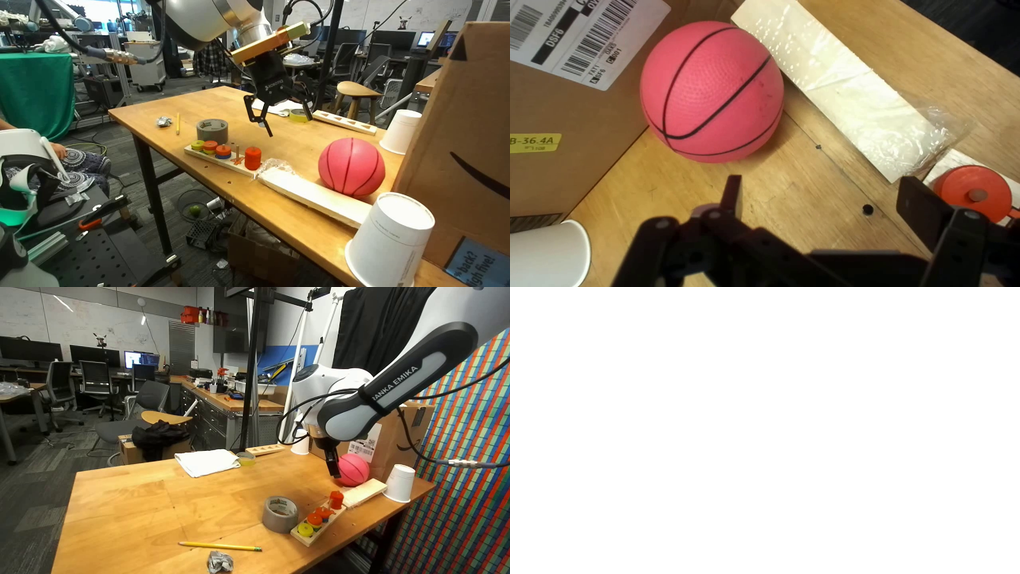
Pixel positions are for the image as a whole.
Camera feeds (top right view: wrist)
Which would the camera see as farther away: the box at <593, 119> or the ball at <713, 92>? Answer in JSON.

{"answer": "box"}

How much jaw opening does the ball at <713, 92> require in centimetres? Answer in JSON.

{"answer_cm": 10.6}

